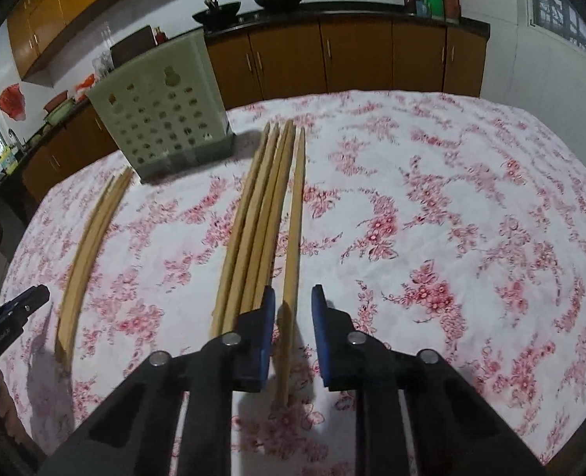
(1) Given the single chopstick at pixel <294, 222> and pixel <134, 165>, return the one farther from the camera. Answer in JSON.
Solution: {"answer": "pixel <134, 165>"}
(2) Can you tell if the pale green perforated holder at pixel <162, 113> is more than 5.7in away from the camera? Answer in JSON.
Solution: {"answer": true}
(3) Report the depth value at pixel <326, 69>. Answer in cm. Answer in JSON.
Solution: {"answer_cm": 110.1}
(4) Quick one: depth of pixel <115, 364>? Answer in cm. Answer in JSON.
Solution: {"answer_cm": 12.4}
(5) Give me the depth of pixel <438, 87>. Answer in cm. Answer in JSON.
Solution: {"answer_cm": 112.8}
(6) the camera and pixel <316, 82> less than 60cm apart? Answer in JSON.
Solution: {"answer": false}
